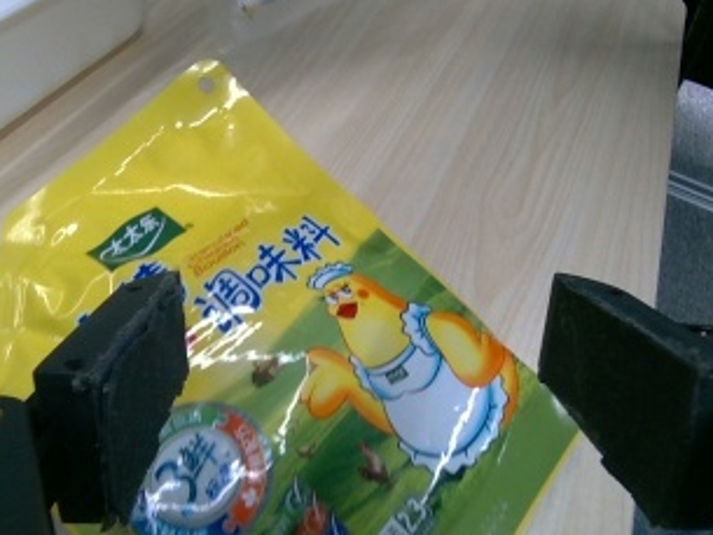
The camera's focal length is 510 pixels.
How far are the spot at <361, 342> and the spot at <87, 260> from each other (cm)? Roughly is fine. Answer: 10
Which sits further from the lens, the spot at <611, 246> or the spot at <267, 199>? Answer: spot at <611, 246>
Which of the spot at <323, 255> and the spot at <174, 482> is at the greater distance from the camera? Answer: spot at <323, 255>
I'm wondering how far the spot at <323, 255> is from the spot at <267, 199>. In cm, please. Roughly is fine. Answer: 4
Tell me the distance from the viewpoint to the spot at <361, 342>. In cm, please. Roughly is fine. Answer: 17
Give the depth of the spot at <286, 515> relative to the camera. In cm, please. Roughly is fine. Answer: 13
